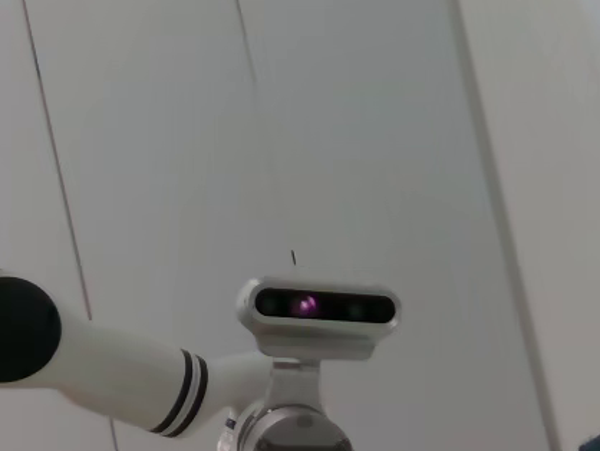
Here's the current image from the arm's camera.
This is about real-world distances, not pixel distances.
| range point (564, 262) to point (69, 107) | 89 centimetres |
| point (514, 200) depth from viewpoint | 141 centimetres |
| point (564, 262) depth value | 125 centimetres |
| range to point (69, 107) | 157 centimetres |
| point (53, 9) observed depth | 158 centimetres |
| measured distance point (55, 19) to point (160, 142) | 29 centimetres |
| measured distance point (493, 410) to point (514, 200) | 36 centimetres |
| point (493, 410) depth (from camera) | 147 centimetres |
